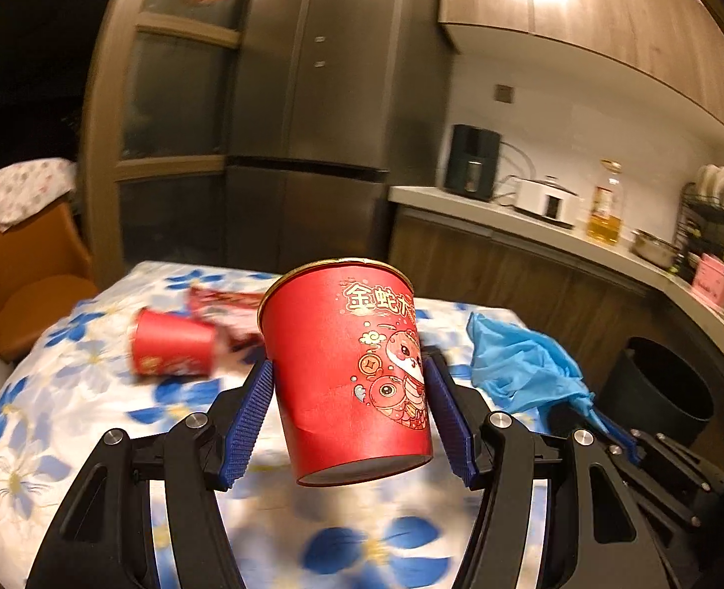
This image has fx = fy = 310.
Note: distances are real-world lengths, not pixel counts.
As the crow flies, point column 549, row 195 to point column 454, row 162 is 402 mm.
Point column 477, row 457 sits 67 mm from the camera.
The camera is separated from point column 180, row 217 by 1080 mm.
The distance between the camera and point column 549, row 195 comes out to 898 mm.
